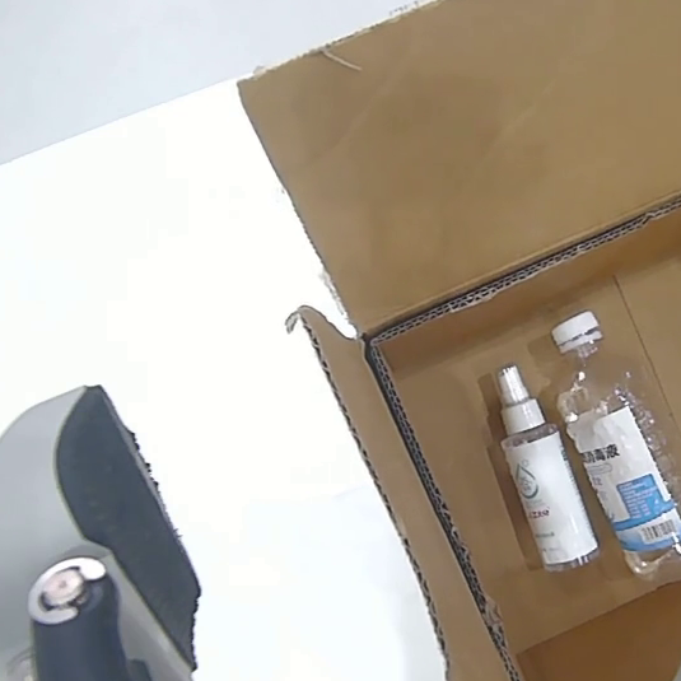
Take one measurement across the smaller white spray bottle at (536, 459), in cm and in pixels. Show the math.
Actual size ≈ 13.8 cm
Edge pixels: (505, 367), (573, 564)
Size in the image = √((573 − 505)² + (564 − 367)²) = 208 px
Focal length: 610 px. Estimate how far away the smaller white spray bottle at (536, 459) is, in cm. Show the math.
Distance from the camera = focal length × actual size / size in the image = 610 × 13.8 / 208 = 40.5 cm
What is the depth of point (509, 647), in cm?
42.6
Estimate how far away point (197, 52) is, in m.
1.07
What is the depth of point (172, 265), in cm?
43.6
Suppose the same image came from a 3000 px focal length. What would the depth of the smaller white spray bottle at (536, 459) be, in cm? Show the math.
Distance from the camera = focal length × actual size / size in the image = 3000 × 13.8 / 208 = 199.0 cm
